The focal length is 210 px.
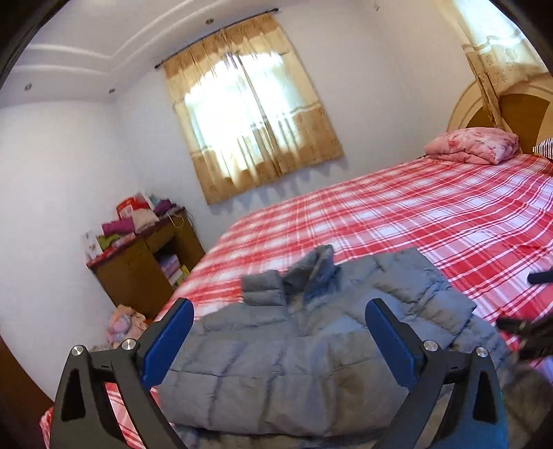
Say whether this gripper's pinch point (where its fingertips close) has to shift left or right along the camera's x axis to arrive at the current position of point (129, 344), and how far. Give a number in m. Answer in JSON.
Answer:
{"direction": "left", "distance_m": 0.061}

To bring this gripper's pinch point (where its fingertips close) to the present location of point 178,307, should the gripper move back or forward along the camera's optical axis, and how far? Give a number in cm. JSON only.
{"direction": "back", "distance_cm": 3.3}

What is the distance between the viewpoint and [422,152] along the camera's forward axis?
1855 millimetres

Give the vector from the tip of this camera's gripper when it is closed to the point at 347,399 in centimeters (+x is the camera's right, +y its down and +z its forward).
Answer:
(8.0, 15.0, 5.4)

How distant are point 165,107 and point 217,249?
85.36 inches

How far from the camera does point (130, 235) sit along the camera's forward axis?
4.826 ft

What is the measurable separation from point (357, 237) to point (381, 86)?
211.0cm

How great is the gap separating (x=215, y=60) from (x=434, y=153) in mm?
2283

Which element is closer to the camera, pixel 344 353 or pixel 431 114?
pixel 344 353

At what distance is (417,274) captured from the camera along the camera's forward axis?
0.32 meters

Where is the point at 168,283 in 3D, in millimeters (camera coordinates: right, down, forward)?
(-1006, 407, 1739)

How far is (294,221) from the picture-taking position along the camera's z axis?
94.0 centimetres

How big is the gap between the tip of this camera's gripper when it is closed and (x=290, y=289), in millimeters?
319

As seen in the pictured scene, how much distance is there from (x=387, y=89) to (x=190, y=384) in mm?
2625

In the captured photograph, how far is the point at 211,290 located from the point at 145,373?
58.5 cm

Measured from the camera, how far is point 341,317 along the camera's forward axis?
0.32 metres

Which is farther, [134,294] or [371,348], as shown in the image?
[134,294]

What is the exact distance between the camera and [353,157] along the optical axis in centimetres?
201.0

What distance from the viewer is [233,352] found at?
0.32m

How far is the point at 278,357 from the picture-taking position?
285 mm

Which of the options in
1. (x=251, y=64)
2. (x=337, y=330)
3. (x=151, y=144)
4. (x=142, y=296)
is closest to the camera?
(x=337, y=330)

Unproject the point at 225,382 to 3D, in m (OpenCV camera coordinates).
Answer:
(-0.077, 0.210, 0.253)

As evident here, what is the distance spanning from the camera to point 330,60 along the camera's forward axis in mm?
1599

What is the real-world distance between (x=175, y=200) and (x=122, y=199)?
27.31 inches

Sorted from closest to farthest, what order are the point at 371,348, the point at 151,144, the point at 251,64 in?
the point at 371,348 → the point at 251,64 → the point at 151,144

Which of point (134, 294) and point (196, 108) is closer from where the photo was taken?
point (134, 294)

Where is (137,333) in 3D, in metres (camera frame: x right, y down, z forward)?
(-1.133, 0.764, 1.318)
